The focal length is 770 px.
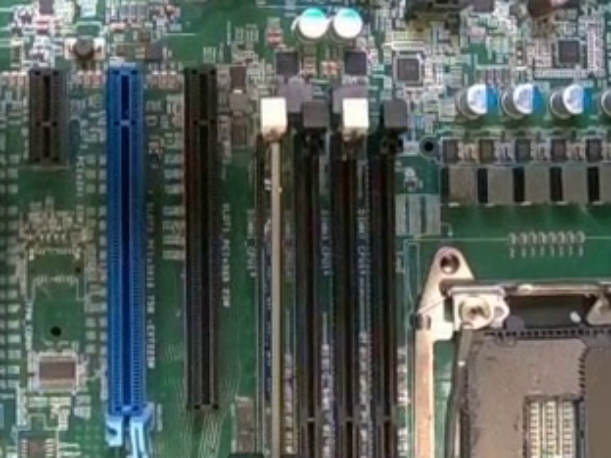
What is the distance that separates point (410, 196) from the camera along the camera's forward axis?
8.59 inches

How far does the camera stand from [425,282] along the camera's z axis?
21.9 centimetres

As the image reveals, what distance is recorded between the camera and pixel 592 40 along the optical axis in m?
0.226

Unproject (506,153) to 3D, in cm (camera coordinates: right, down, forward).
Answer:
(5.5, -2.1, 22.2)

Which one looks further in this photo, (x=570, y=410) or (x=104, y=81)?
(x=570, y=410)

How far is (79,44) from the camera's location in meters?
0.200

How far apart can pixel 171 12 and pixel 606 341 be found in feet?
0.495

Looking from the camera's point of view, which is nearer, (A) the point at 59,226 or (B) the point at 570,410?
(A) the point at 59,226

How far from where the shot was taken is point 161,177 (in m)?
0.207

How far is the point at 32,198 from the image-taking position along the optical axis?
0.201 metres

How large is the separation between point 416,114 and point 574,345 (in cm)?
7.7

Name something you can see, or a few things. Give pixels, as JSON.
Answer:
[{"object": "ram", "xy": [275, 292]}]

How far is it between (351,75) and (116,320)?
0.303ft

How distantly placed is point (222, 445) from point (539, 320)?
3.70 inches

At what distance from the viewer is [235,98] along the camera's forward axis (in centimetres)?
21.0

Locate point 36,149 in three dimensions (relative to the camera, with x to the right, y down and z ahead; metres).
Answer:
(-0.071, -0.021, 0.196)

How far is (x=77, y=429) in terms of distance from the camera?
0.204m
